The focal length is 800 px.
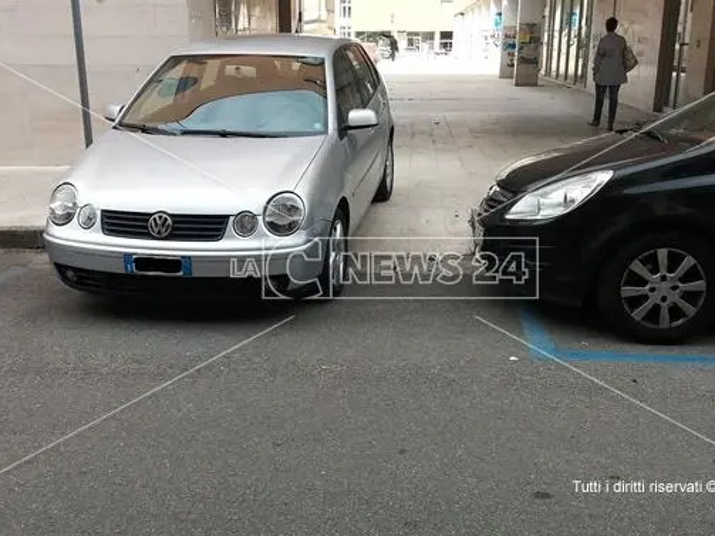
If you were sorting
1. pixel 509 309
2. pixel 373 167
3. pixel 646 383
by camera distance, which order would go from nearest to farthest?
pixel 646 383, pixel 509 309, pixel 373 167

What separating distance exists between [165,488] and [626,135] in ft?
13.5

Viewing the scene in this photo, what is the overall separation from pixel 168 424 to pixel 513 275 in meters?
2.31

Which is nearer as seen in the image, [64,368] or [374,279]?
[64,368]

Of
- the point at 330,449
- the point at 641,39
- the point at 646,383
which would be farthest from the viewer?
the point at 641,39

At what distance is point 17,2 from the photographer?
9480 mm

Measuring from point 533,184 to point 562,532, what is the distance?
2.56 meters

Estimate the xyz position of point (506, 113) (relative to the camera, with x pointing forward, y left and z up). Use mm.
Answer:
(15460, -2898, 3008)

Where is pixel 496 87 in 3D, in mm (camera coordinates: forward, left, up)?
(22647, -3962, 5132)

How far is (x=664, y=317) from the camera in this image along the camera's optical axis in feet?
15.2

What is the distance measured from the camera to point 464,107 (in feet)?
54.5

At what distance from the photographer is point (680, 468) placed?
132 inches

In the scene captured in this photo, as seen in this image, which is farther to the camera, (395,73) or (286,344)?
(395,73)

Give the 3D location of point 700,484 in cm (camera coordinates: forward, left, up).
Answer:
(323, -140, -88)

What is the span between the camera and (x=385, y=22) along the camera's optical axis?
215 ft

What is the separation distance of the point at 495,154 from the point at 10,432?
318 inches

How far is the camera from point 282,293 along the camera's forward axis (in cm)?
494

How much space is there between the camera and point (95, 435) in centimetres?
370

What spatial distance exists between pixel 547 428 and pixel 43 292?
384 centimetres

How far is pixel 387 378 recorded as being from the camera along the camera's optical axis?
4.29 metres

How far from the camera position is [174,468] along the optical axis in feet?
11.2

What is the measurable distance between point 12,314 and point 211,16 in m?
6.26

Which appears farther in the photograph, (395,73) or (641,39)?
(395,73)
